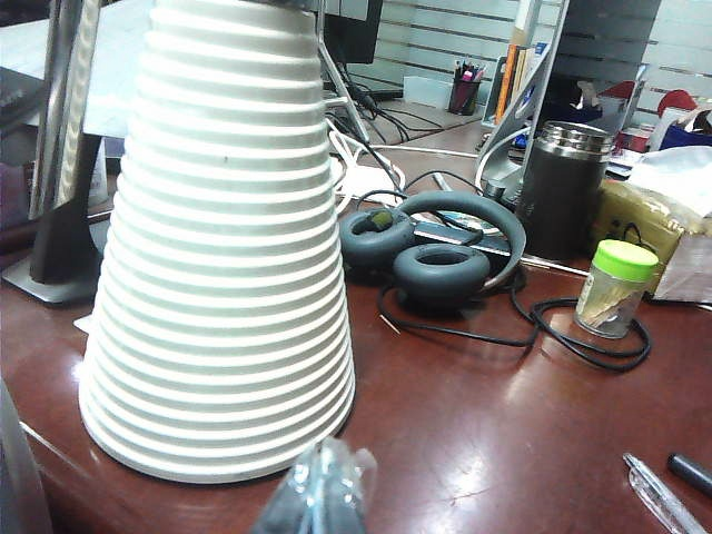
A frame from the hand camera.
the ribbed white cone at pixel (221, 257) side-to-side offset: Left: 5.9 centimeters.
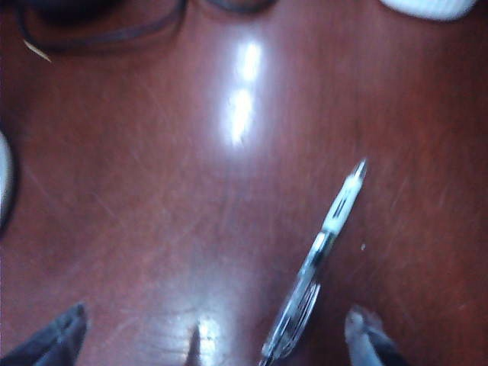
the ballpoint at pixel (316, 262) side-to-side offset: Right: 4.8 centimeters.
